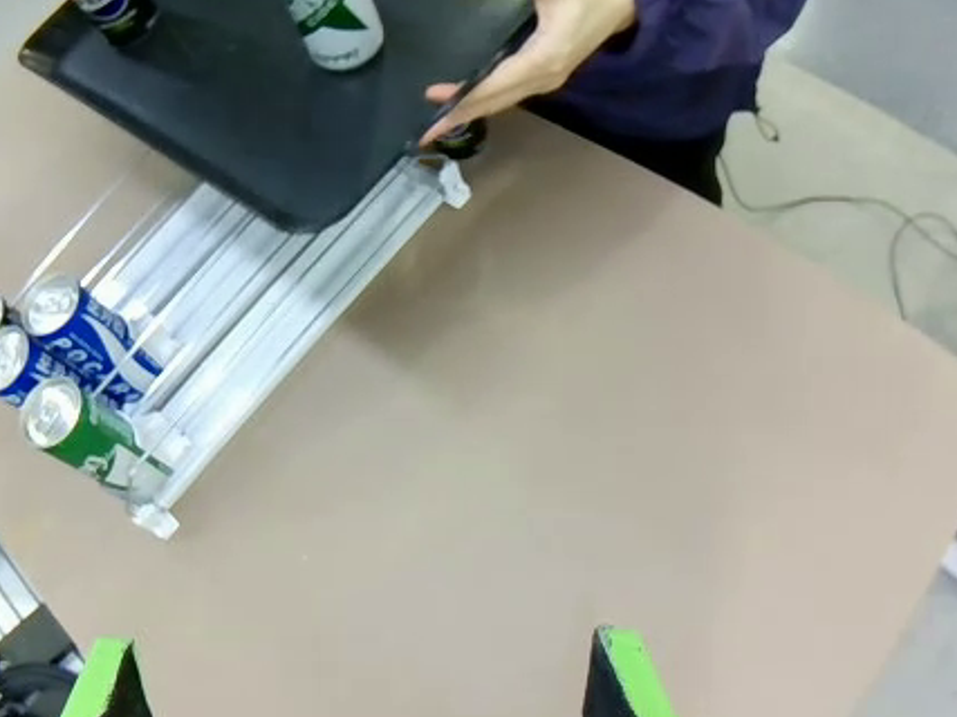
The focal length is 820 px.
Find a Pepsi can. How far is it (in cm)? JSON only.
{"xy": [86, 334], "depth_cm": 57.9}
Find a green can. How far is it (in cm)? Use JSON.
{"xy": [77, 429], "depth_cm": 52.1}
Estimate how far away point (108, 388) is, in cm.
63.1
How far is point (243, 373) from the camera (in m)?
0.656
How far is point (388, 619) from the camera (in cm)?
55.4
